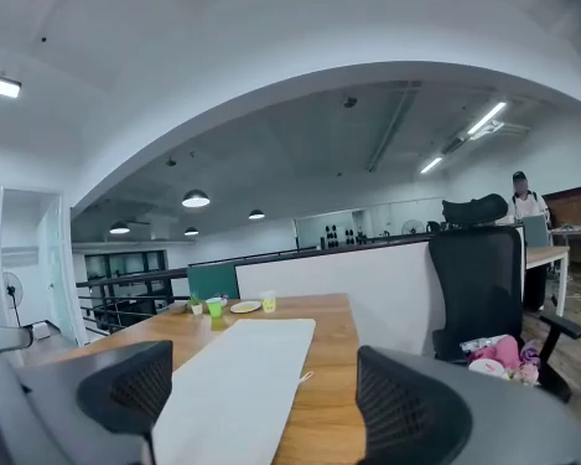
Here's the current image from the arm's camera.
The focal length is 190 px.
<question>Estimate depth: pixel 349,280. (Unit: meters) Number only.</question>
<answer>0.928</answer>
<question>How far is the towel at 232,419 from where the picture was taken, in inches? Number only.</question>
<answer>8.4</answer>
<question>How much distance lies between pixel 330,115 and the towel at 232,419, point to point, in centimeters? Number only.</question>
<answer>390.3</answer>
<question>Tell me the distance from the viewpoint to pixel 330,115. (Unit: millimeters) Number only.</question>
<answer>3159</answer>
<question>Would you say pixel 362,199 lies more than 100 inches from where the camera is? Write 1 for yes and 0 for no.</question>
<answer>1</answer>
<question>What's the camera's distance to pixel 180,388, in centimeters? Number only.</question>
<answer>28.0</answer>
